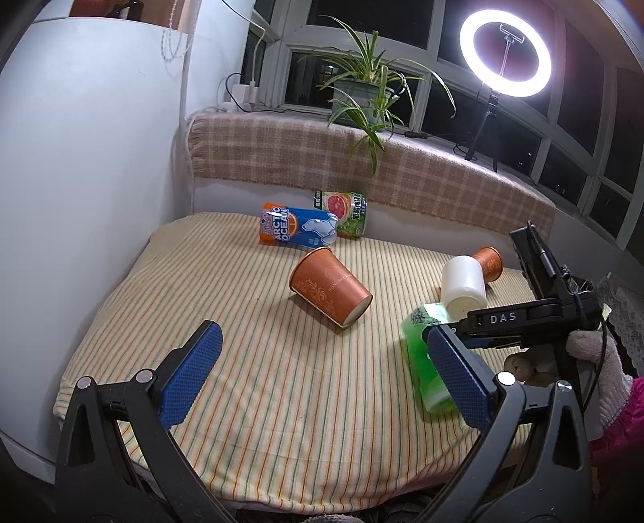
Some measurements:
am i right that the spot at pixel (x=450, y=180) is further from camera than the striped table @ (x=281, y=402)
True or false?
True.

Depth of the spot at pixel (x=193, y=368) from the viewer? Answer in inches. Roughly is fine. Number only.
3

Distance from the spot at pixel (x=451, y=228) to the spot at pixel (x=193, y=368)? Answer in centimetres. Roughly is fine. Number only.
56

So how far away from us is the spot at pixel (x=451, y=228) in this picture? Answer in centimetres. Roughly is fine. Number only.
51

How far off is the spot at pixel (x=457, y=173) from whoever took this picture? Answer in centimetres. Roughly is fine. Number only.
43

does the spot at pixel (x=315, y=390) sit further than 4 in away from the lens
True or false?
True.

